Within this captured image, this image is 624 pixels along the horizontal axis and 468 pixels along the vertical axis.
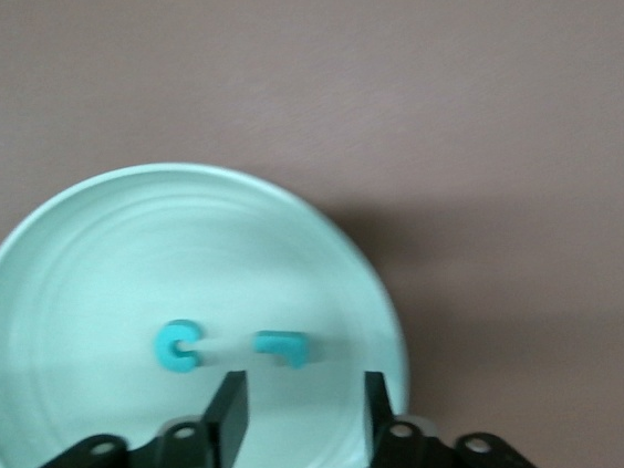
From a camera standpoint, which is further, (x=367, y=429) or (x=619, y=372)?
(x=619, y=372)

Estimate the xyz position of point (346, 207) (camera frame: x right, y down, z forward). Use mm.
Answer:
(16, -12, 200)

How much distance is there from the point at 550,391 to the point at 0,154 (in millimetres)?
290

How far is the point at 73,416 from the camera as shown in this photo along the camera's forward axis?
214 millimetres

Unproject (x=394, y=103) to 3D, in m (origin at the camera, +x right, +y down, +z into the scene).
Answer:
(0.037, -0.059, 0.192)

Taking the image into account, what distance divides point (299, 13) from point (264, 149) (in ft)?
0.203

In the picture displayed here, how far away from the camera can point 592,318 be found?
0.655ft

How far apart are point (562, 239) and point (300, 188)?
0.125 meters

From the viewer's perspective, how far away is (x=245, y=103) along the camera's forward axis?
197 mm

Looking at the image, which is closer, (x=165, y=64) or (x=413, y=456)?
(x=413, y=456)

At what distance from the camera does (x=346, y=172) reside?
7.79 inches

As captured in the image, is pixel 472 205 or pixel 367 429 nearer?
pixel 367 429

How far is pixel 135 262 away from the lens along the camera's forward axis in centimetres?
20.5

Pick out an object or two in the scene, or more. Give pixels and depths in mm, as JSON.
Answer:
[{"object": "pale mint-green round plate", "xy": [105, 250], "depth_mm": 202}]

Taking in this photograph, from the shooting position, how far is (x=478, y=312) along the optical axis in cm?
20.3

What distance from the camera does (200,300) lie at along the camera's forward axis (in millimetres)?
205

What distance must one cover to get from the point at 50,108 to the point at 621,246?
27.5 cm

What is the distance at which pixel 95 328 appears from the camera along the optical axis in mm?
210
